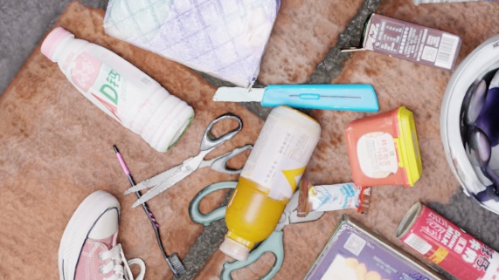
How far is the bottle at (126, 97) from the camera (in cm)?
97.3
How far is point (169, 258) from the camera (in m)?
1.00
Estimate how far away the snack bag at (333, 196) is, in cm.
97.4
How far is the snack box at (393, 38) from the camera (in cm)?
92.6
